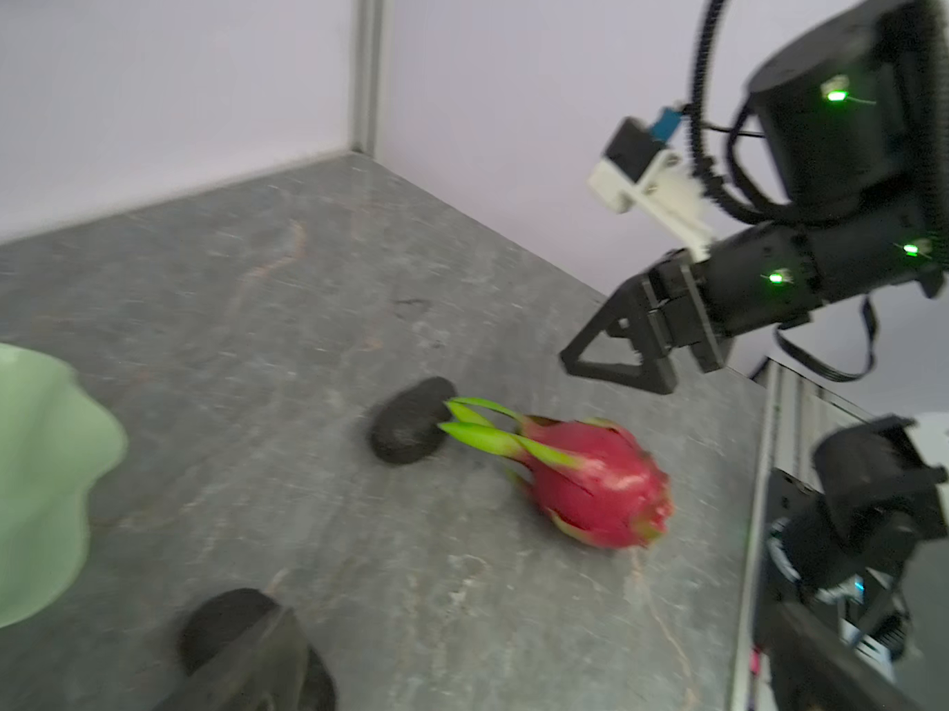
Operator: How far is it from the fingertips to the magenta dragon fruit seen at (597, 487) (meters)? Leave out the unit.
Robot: 0.241
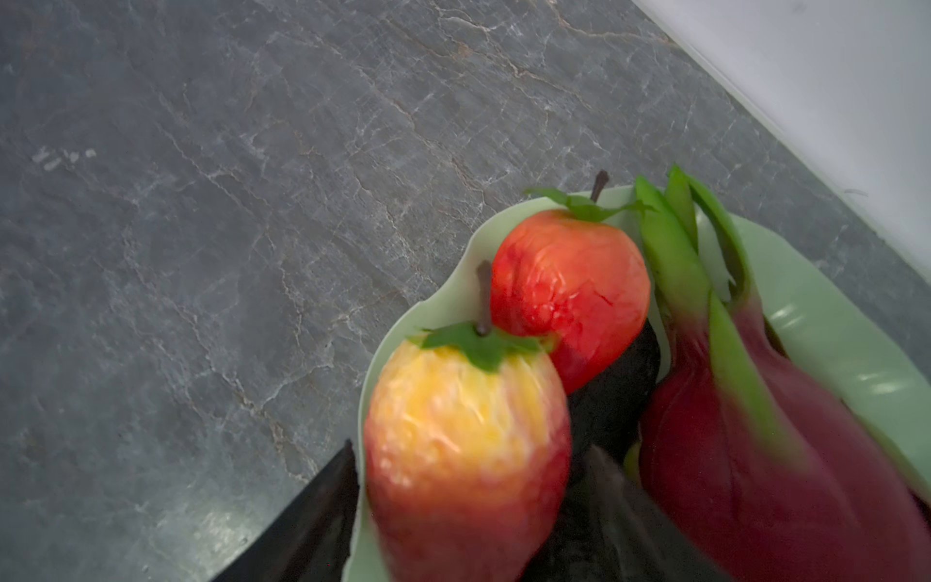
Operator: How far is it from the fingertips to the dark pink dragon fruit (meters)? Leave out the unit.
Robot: 0.084
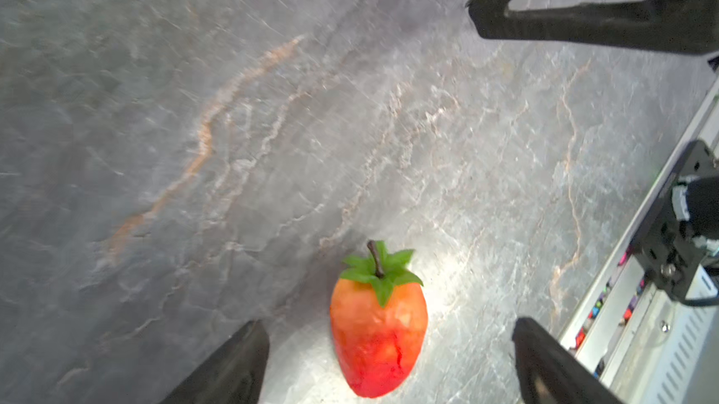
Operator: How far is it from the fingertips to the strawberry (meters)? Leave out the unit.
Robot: 0.050
